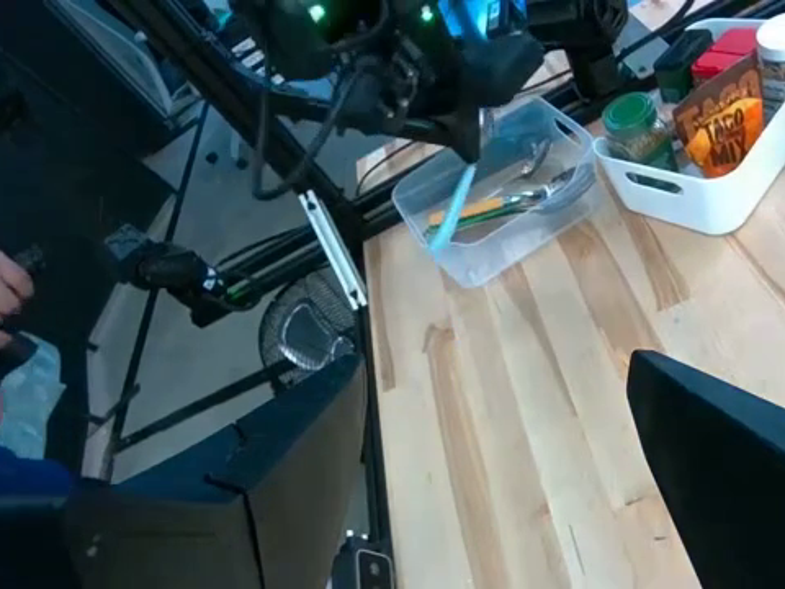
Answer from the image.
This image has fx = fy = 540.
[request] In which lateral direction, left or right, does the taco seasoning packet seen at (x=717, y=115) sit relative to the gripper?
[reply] right
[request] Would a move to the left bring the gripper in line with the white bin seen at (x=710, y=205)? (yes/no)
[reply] no
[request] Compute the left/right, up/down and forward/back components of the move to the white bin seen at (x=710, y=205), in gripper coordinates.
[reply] right by 8.0 in; down by 1.4 in; forward by 13.8 in
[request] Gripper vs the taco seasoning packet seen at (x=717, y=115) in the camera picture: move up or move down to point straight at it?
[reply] up
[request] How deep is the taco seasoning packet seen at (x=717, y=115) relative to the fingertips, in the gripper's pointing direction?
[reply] 14.2 in
